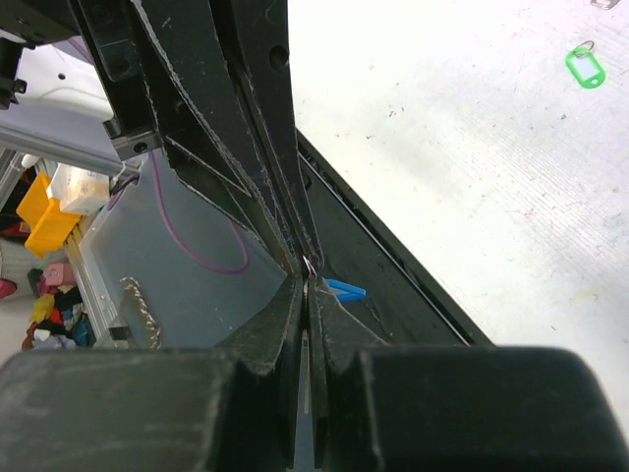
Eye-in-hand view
- Compute the depth of the key located at column 586, row 67 in camera coordinates. [cm] Answer in a sentence.
- The camera is 40.6 centimeters from the key located at column 586, row 67.
- Can you tell how far pixel column 438, row 241 is from the camera? [cm] Answer in a sentence.
- I'd estimate 46.6 centimeters.
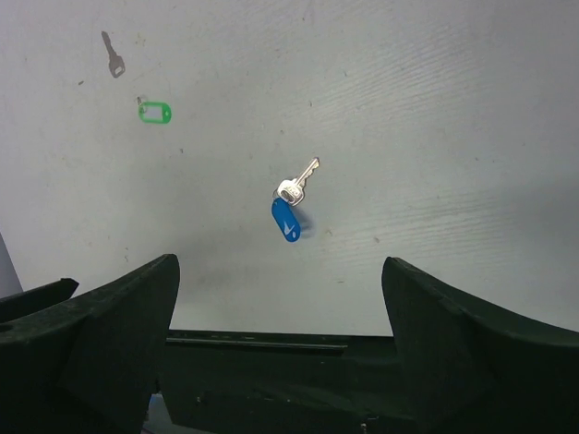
- Compute the depth of pixel column 63, row 117 in camera coordinates. [cm] Answer in a sentence.
- The camera is 49.7 centimeters from pixel column 63, row 117.
- Can you tell how far pixel column 280, row 181 is from the camera? [cm] Answer in a sentence.
- I'd estimate 35.1 centimeters.
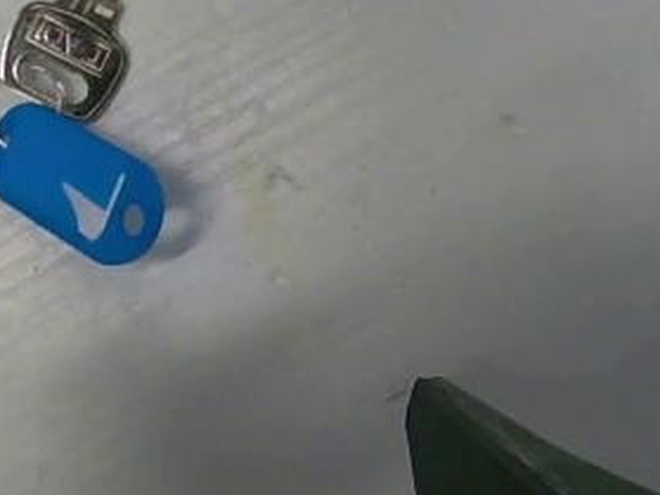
- Compute the depth of pixel column 98, row 389 in camera coordinates. [cm] Answer in a sentence.
- The camera is 19.5 centimeters from pixel column 98, row 389.
- Can you tell how far pixel column 263, row 361 is from the camera? [cm] Answer in a sentence.
- I'd estimate 19.2 centimeters.
